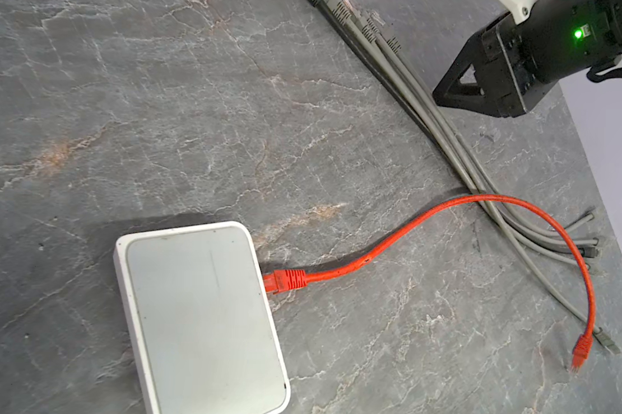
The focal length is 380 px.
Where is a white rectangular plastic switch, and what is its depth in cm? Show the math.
Position in the image: (201, 323)
Endpoints: (134, 351), (271, 318)
Span in pixels = √((271 - 134)² + (351 - 318)²) = 141 px
Real span ≈ 7.1 cm
Depth = focal length × real span / span in pixels = 380 × 7.1 / 141 = 19.1 cm
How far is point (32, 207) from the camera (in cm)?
18.7
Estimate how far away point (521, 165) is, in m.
0.468
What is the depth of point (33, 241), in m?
0.183
